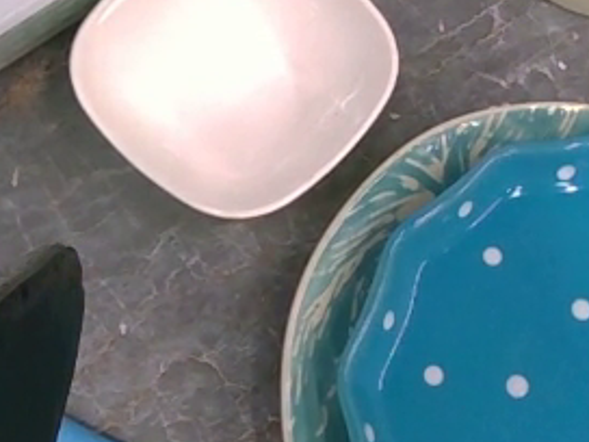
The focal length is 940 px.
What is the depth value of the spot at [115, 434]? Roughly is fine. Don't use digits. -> thirty-four centimetres
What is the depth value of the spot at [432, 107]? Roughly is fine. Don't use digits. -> thirty-eight centimetres
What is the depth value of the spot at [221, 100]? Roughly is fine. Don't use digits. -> thirty-six centimetres
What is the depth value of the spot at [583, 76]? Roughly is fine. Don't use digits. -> thirty-eight centimetres
